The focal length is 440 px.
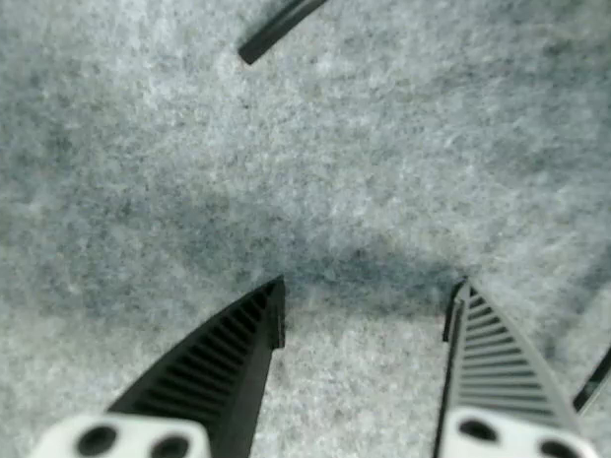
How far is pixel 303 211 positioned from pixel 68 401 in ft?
0.304

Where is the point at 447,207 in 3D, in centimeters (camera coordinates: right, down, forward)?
(3.6, -0.6, 11.4)

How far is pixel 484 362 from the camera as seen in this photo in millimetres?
89

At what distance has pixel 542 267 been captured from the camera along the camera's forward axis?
115 mm

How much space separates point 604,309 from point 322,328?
75 millimetres

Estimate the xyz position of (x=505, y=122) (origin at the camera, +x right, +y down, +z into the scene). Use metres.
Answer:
(0.049, -0.026, 0.109)

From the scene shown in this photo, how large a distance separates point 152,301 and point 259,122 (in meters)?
0.058

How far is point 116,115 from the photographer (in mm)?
116

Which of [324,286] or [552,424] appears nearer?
[552,424]

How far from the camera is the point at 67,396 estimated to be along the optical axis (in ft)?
0.443

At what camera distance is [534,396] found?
8.0 centimetres

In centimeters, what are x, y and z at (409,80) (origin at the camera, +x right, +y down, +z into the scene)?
(2.5, -3.6, 10.9)

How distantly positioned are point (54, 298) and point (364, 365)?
89 mm

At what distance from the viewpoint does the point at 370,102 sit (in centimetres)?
11.1

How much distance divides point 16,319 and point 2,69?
6.9 centimetres

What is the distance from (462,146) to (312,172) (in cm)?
3.8

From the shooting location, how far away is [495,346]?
93mm

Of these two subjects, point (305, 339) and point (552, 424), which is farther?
point (305, 339)

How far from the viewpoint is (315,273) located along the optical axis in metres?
0.120

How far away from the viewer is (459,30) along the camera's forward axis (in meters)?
0.106
